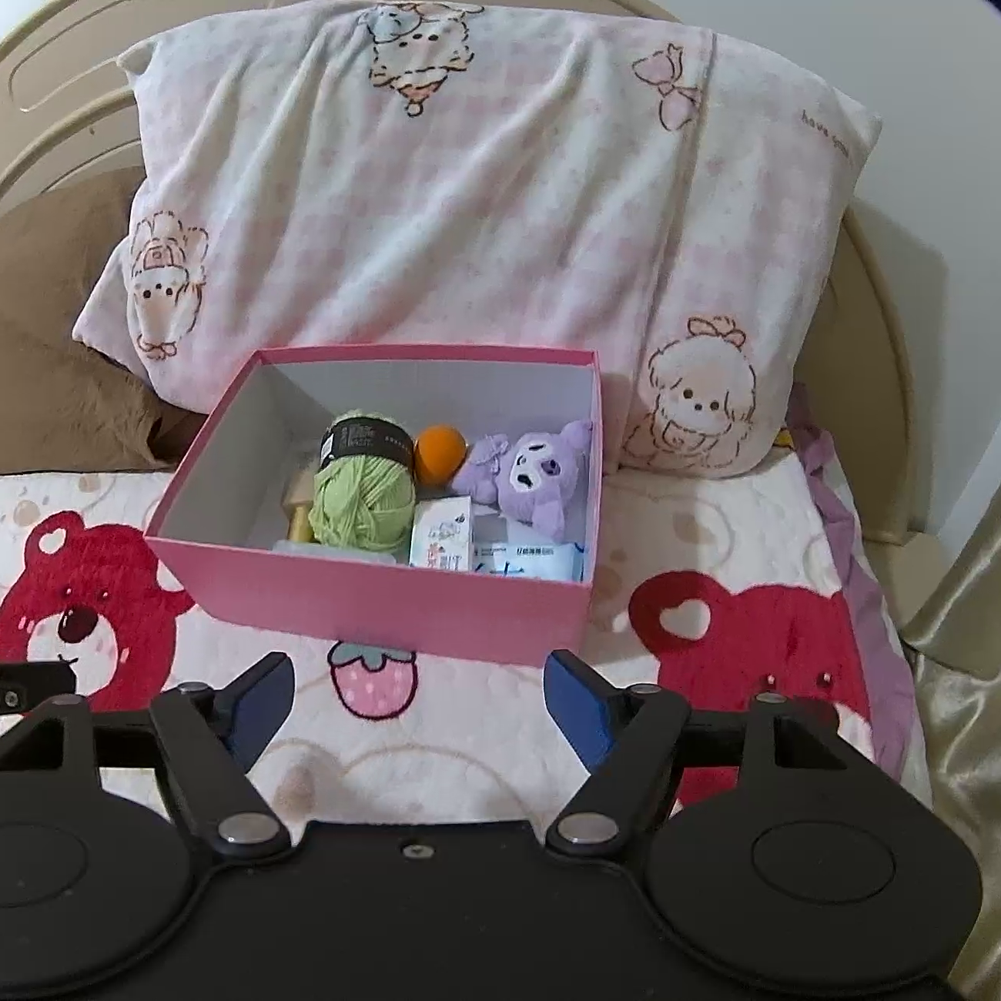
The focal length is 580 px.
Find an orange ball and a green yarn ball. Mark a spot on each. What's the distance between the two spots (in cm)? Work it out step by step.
Orange ball: pixel (441, 455), depth ≈ 44.7 cm
Green yarn ball: pixel (363, 500), depth ≈ 40.1 cm
Offset in the image plane ≈ 6.8 cm
Depth offset = 44.7 − 40.1 = 4.6 cm
Total distance = √(offset in the image plane² + depth offset²) = √(6.8² + 4.6²) = 8.2 cm
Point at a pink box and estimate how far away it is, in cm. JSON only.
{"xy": [378, 609], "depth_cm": 35.2}
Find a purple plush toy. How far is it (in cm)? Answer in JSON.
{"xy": [532, 470], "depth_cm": 42.7}
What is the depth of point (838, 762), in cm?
6.1
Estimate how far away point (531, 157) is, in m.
0.352
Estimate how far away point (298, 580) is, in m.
0.343
